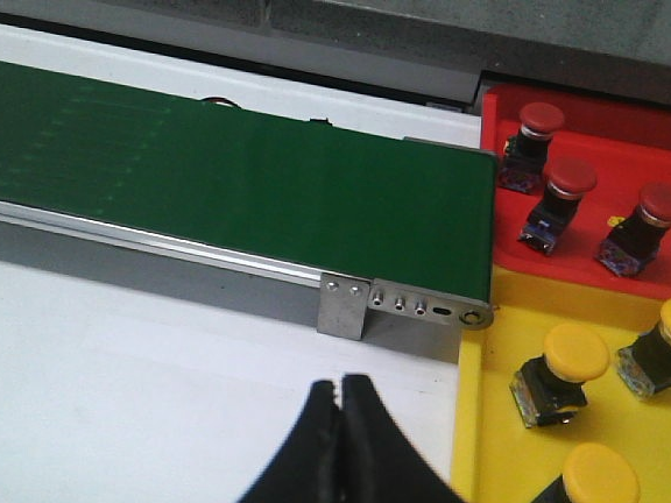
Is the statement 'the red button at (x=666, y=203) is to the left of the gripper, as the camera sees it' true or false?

false

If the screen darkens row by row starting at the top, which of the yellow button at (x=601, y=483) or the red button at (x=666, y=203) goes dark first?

the red button

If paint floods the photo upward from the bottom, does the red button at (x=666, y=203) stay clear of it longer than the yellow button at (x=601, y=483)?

yes

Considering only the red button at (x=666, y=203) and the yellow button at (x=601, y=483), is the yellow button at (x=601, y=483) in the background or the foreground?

the foreground

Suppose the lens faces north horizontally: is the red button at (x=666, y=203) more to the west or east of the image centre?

east

